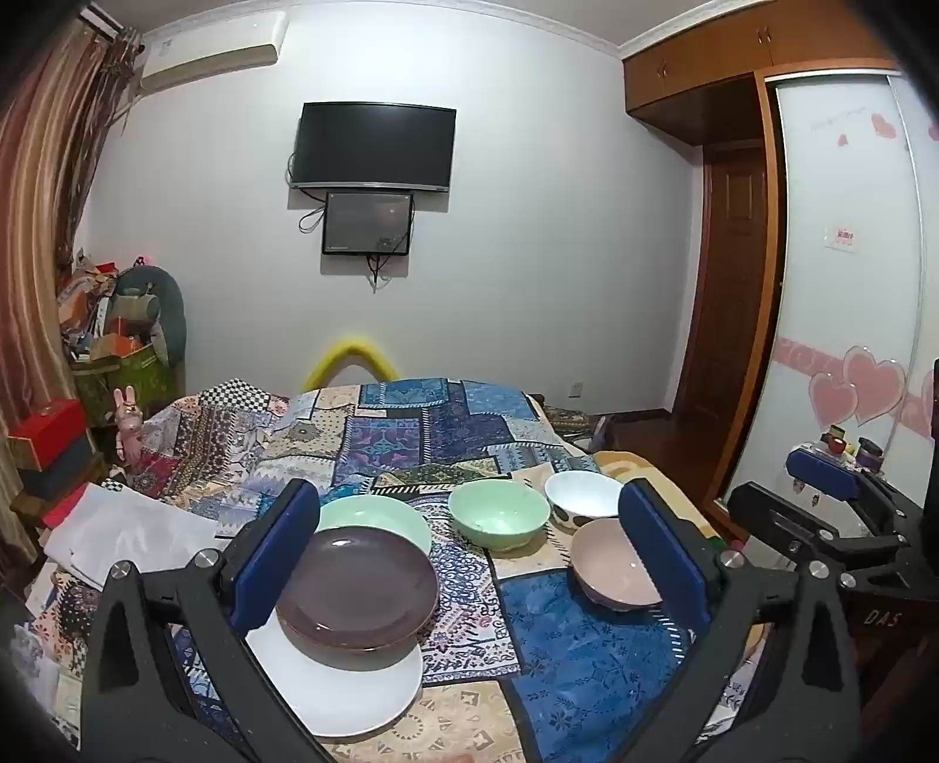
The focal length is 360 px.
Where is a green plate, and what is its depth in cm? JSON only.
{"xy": [382, 512], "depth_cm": 50.4}
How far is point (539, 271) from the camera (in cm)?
177.4
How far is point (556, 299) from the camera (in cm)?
185.6
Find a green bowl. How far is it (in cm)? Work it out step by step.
Position in the image: (500, 515)
Edges: (451, 515), (549, 515)
Span in the image = 549 - 451 = 98 px
Actual span ≈ 13.6 cm
Depth = focal length * actual span / span in the image = 360 * 13.6 / 98 = 50.0 cm
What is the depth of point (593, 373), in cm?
208.2
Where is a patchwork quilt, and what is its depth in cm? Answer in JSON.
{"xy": [529, 671], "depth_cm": 27.0}
